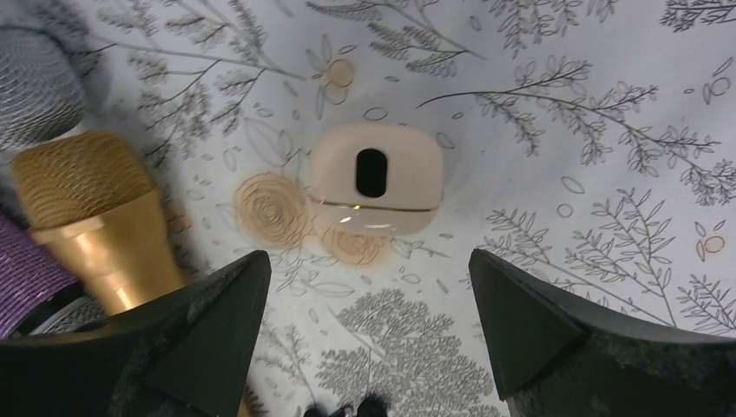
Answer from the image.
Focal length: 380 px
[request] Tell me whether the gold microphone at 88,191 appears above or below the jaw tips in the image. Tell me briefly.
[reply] The gold microphone at 88,191 appears above the jaw tips in the image.
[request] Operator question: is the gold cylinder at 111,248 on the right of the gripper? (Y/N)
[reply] N.
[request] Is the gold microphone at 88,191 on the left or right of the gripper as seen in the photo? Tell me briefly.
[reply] From what I can see, left.
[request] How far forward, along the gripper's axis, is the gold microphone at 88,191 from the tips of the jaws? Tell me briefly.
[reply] Around 1.6 centimeters forward.
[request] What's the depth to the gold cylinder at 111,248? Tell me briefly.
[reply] 15.2 centimeters.
